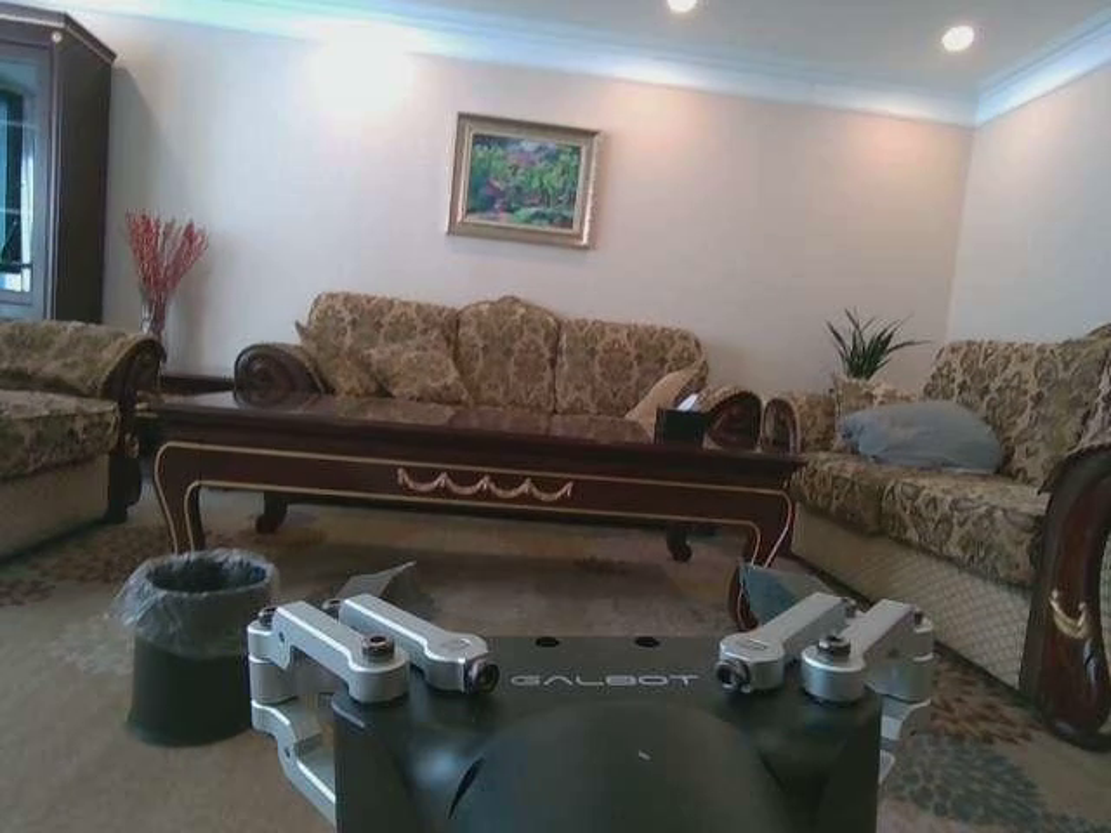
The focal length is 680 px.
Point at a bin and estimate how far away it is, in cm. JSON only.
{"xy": [197, 632], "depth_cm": 108.1}
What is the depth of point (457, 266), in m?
3.738
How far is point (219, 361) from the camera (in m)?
3.665
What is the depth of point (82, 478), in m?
2.086
